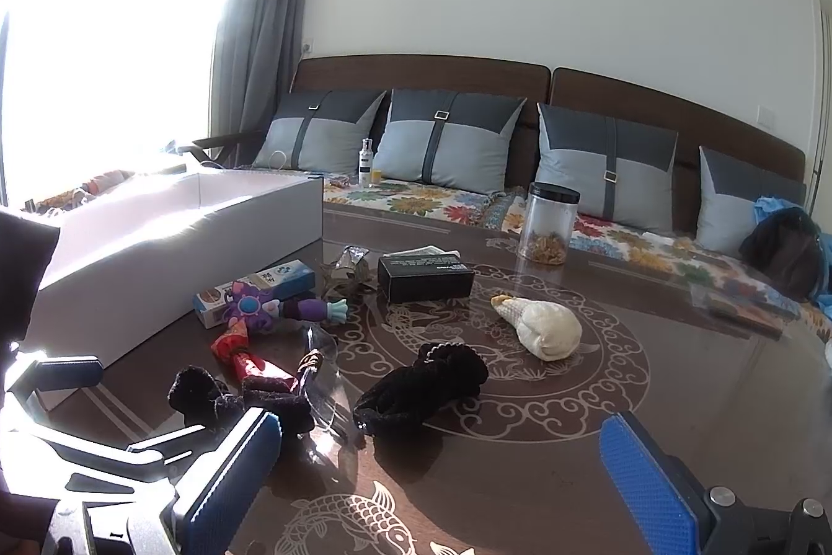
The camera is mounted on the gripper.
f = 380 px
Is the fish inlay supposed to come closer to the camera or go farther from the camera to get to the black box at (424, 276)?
farther
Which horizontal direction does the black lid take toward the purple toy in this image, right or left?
left
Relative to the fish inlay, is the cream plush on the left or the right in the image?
right
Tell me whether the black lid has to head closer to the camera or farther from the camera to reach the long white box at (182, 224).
closer
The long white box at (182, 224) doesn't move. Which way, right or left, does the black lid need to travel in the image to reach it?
left
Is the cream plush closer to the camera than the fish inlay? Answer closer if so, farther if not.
farther
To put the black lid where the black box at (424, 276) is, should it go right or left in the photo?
left
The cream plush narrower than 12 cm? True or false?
true
